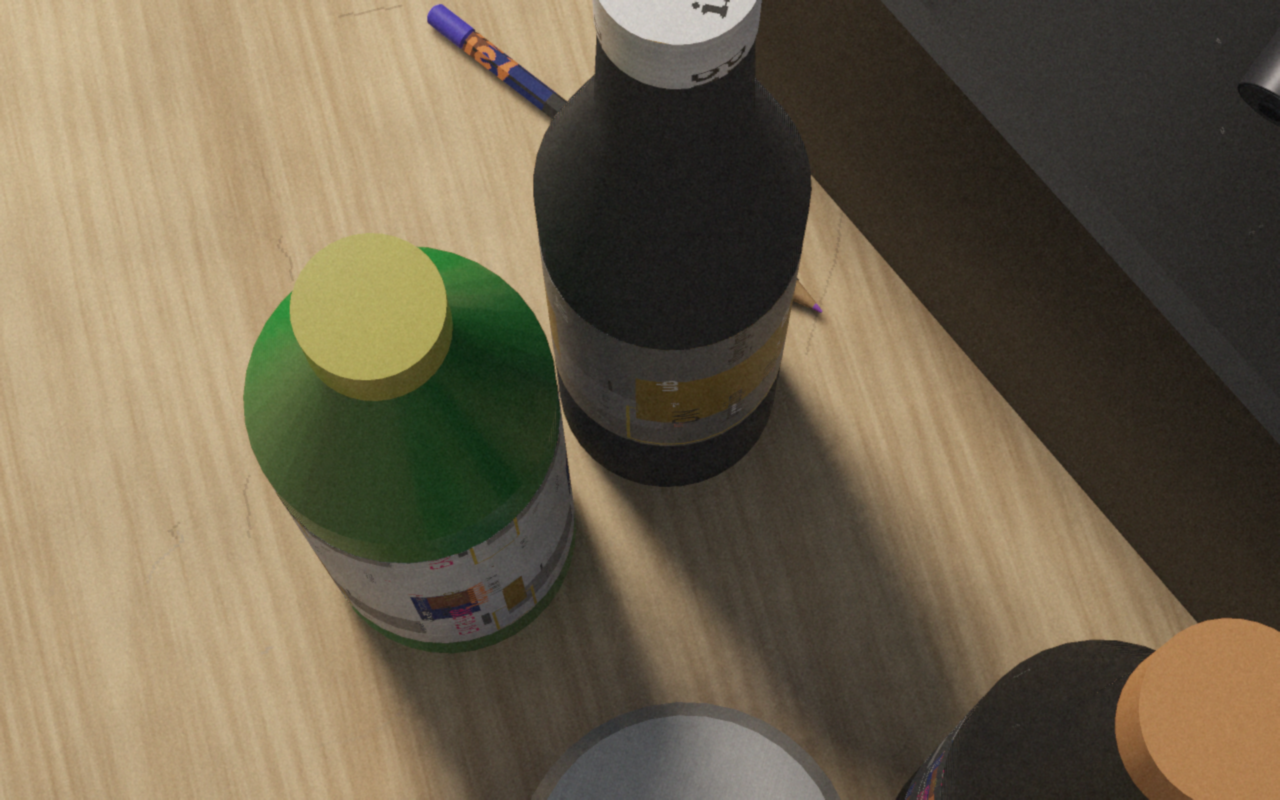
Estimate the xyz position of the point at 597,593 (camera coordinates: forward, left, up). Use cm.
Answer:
(56.2, 1.1, -5.2)

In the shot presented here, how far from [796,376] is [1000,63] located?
113 millimetres

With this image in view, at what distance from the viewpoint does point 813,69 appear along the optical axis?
0.55 meters

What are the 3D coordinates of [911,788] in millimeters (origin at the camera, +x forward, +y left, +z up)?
(498, -65, -93)

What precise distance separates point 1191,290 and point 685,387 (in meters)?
0.18

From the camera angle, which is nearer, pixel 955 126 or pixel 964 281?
pixel 955 126

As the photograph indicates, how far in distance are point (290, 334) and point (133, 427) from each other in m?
0.16

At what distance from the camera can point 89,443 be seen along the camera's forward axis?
0.58 meters

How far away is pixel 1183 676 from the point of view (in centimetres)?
32.2

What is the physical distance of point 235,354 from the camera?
58.3 centimetres

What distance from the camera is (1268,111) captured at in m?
0.52

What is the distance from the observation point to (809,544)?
1.858 ft

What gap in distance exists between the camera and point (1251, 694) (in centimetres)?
32.2

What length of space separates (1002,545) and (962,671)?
37mm

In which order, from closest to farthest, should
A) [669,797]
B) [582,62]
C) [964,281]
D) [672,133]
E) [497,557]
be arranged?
[672,133], [497,557], [669,797], [964,281], [582,62]

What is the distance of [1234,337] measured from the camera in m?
0.58

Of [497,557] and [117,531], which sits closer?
[497,557]

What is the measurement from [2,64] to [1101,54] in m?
0.32

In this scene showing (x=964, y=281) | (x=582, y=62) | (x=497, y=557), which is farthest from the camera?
(x=582, y=62)

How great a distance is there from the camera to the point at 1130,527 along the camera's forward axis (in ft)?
1.83

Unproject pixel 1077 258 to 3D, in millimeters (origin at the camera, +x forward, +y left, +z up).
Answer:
(478, -100, 32)

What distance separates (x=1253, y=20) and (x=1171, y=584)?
0.566ft
